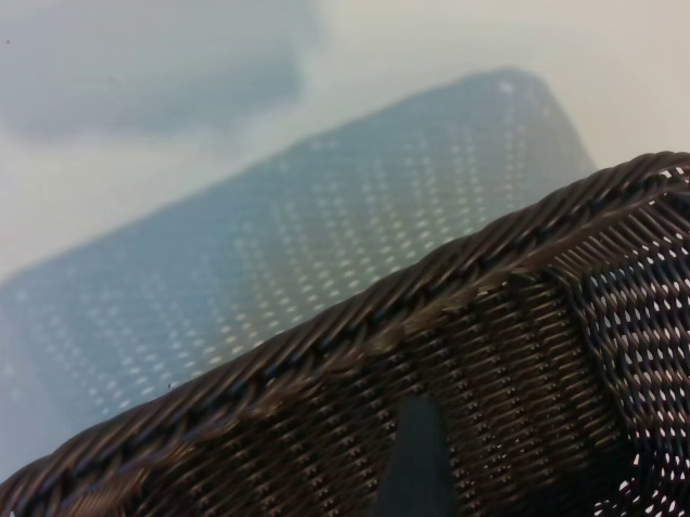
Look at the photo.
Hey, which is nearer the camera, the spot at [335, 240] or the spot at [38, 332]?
spot at [38, 332]
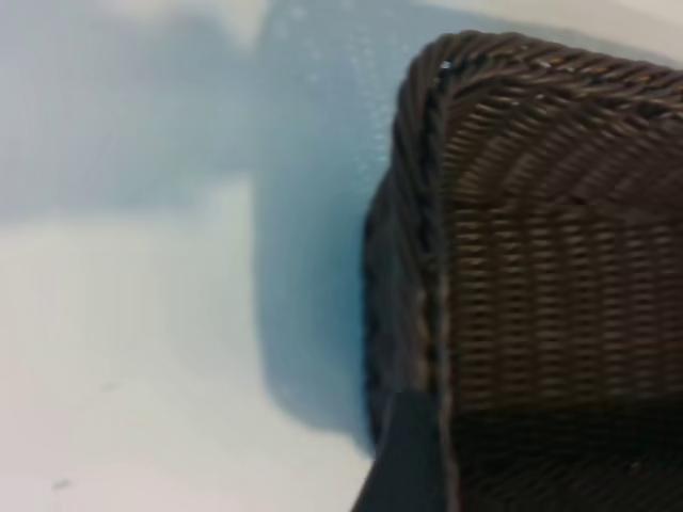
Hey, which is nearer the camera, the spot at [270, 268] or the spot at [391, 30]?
spot at [270, 268]
